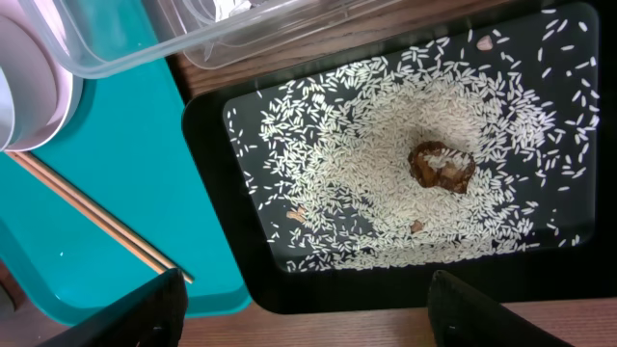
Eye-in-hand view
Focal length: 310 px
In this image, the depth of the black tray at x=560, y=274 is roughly 22cm.
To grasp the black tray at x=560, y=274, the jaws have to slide right.
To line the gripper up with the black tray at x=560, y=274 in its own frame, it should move 18cm right and 9cm down.
